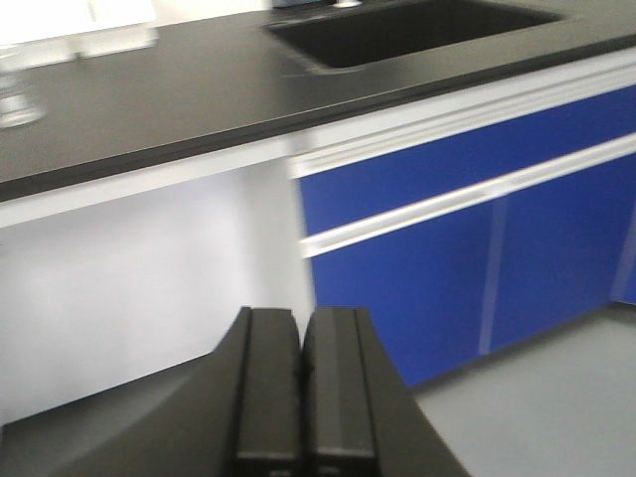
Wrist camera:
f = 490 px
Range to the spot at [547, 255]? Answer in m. 0.977m.
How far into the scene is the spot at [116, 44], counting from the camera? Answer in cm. 99.4cm.
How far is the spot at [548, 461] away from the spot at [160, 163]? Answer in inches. 40.2in.
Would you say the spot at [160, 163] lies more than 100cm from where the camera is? Nope.
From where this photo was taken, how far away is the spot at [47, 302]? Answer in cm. 102.8cm.
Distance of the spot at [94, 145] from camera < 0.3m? Nope.
